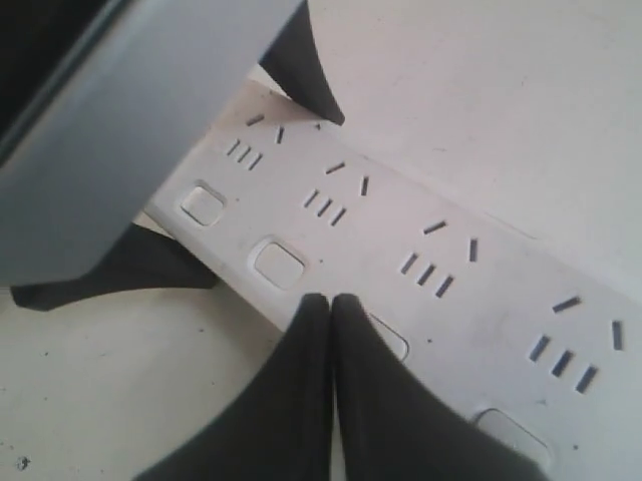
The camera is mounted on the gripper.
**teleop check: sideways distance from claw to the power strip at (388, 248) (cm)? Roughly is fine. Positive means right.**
2

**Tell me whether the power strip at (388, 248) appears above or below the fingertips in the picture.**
above

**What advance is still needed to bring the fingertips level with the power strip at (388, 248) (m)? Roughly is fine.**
0.04

